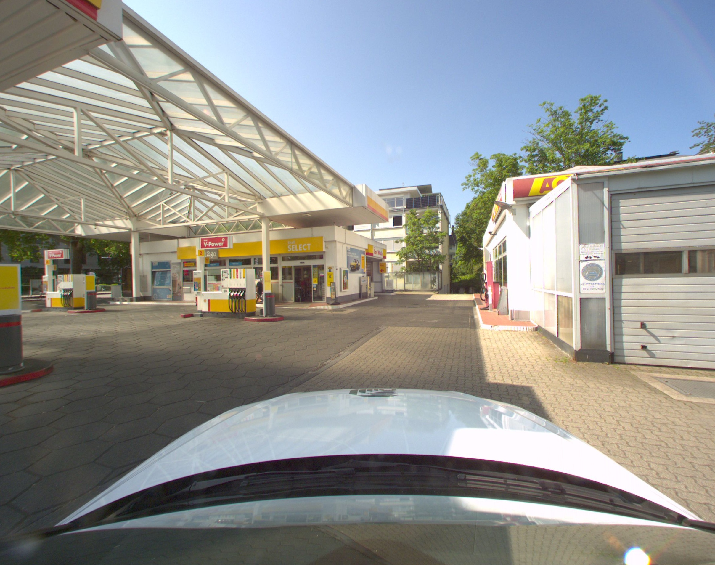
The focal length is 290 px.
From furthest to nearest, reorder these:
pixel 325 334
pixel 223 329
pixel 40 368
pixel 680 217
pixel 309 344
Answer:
pixel 223 329, pixel 325 334, pixel 309 344, pixel 40 368, pixel 680 217

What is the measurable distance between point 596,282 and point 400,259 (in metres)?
24.8

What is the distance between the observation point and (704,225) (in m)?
4.53

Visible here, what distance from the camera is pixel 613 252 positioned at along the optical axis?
5.00m

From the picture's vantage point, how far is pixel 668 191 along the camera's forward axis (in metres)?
4.65

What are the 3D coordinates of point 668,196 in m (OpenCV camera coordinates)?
(5.31, -1.45, 4.67)

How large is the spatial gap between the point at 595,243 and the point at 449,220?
122ft

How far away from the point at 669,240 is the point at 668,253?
210 mm

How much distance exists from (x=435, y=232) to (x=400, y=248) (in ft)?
17.2

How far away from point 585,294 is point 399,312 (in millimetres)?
7465

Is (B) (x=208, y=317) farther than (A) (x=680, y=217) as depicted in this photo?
Yes

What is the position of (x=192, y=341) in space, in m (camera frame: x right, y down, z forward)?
(-4.13, 1.47, 7.40)

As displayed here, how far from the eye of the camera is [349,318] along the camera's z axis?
10.9 m

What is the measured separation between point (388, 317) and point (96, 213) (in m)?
22.3

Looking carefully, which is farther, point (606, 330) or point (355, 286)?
point (355, 286)

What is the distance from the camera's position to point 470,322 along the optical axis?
30.9ft

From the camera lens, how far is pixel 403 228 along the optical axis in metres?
32.9

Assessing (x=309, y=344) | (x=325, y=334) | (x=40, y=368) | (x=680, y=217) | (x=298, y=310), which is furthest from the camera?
(x=298, y=310)

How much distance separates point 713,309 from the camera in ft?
14.8

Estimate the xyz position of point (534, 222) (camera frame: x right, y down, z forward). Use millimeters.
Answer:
(5398, -1801, 8495)

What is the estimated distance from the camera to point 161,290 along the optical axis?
2083 cm

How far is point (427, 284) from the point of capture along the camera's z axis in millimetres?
29183

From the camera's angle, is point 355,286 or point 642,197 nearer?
point 642,197
